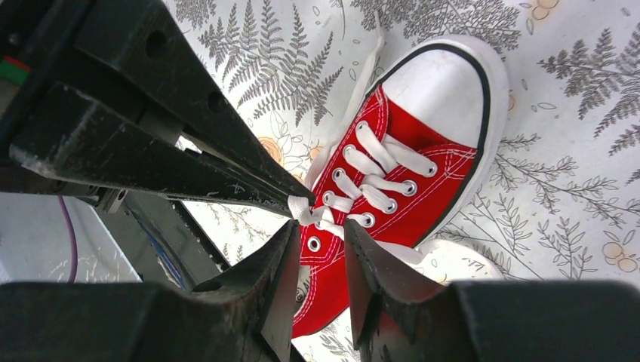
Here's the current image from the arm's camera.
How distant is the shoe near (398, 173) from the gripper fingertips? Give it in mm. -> Looks like 69 mm.
